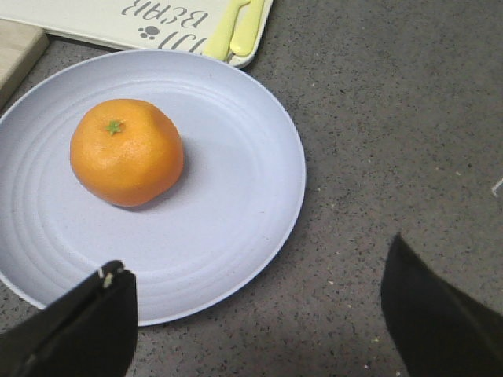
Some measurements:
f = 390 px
Query: On which side, left or right, of the fingers is the plate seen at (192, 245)?
Result: Left
Query: What is the up/down distance the TCP must travel in the tool frame to align with the orange?
Result: Up 0.1 inches
Query: how far do the fingers have to go forward to get to the orange
Result: 5.4 inches
Query: how far left or right do the fingers have to go to be in line with the orange
Result: Left 3.2 inches
Query: Forward gap along the tool axis between gripper tips and the plate?
Result: 5.7 inches
